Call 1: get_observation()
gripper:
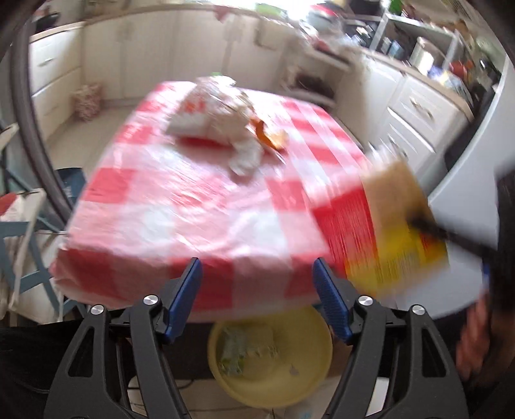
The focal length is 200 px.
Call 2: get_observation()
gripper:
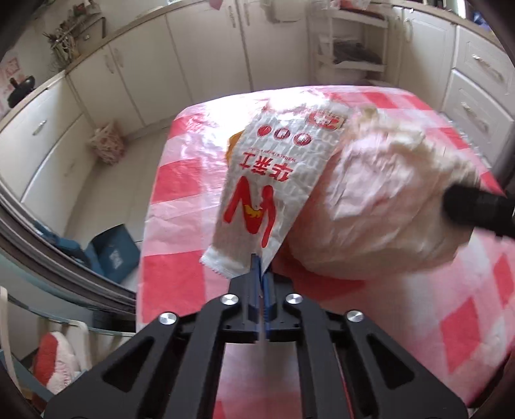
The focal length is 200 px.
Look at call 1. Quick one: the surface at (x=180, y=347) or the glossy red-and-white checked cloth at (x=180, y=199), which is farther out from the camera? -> surface at (x=180, y=347)
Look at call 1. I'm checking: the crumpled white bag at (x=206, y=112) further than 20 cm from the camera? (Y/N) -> Y.
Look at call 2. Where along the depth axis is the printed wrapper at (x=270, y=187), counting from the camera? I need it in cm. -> 11.0
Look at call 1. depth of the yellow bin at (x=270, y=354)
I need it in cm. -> 37.1
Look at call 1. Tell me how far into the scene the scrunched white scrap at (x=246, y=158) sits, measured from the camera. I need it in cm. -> 25.2
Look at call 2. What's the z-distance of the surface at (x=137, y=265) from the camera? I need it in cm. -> 62.8
